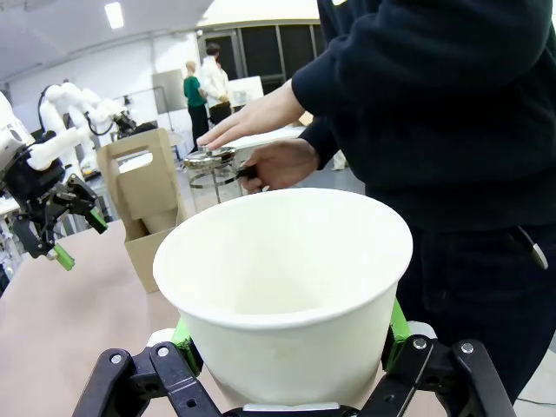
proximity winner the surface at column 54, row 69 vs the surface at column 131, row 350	The surface at column 131, row 350
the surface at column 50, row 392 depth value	10.6 inches
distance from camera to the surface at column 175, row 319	15.3 inches
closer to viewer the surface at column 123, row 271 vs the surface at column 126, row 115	The surface at column 123, row 271
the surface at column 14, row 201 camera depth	66.2 inches
